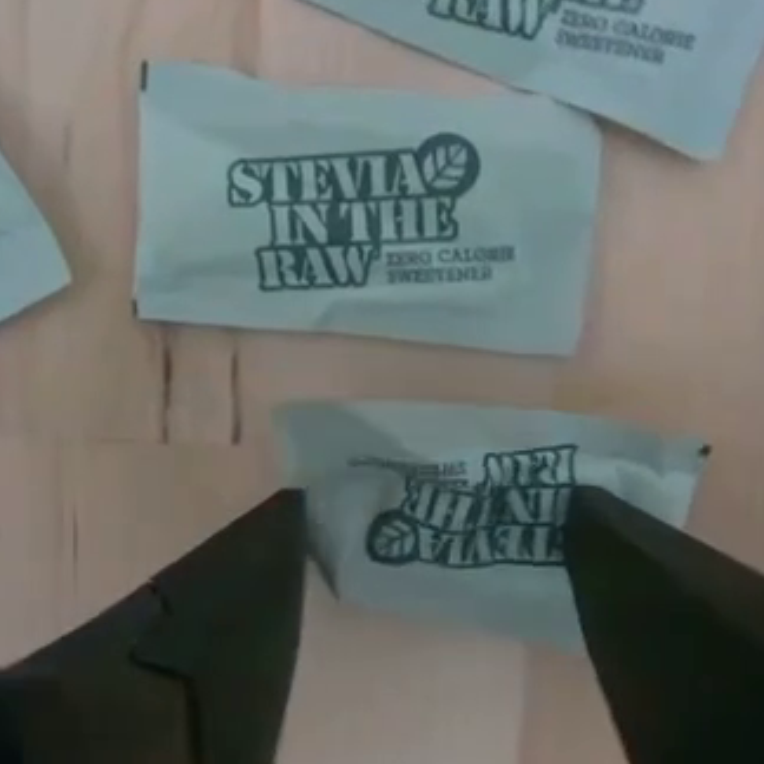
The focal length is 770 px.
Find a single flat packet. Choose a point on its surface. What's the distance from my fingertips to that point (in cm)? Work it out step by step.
Where the fingertips would meet: at (438, 515), depth ~ 10.9 cm
Single flat packet: at (343, 463), depth ~ 10.6 cm
Ahead = object depth - fingertip depth = 10.6 - 10.9 = -0.3 cm
Right of the fingertips ~ -1.3 cm
Down from the fingertips ~ -0.8 cm
Distance = sqrt(ahead**2 + right**2 + down**2) = sqrt((-0.3)**2 + (-1.3)**2 + (-0.8)**2) = 1.6 cm
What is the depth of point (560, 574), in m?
0.107
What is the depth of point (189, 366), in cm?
10.5
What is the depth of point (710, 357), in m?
0.104
